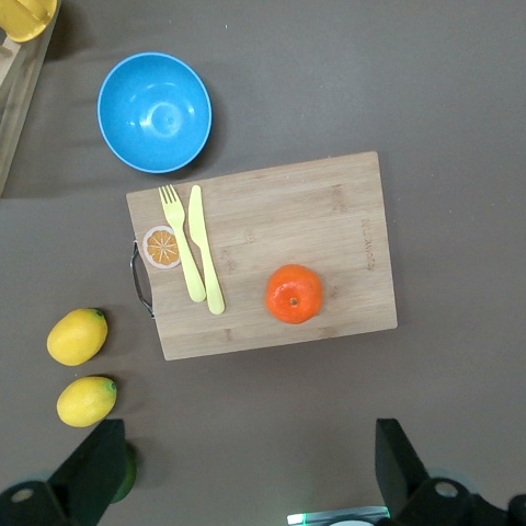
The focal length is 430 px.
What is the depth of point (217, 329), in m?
0.583
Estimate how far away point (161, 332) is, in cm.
58.6
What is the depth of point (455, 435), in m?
0.618
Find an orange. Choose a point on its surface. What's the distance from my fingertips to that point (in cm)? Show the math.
Where the fingertips would meet: at (252, 428), depth ≈ 16.4 cm
Orange: at (295, 289), depth ≈ 51.0 cm
Ahead = object depth - fingertip depth = 51.0 - 16.4 = 34.6 cm
Right of the fingertips ≈ 3.0 cm
Down from the fingertips ≈ -3.6 cm
Distance = √(ahead² + right² + down²) = √(34.6² + 3.0² + (-3.6)²) = 34.9 cm
